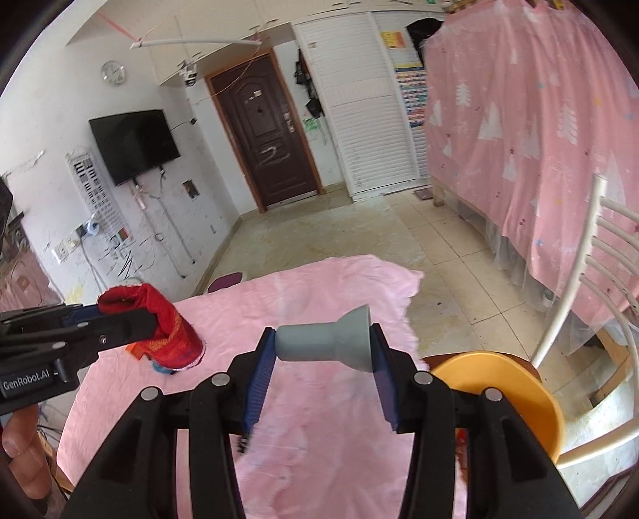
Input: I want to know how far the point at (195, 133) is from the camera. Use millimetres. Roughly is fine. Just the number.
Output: 2218
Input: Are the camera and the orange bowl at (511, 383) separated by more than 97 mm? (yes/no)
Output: Yes
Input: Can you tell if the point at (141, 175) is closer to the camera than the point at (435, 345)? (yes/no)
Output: No
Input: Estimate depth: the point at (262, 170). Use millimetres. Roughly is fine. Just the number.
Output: 2808
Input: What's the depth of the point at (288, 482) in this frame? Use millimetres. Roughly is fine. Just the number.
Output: 125
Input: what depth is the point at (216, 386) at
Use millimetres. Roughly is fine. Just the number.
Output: 71
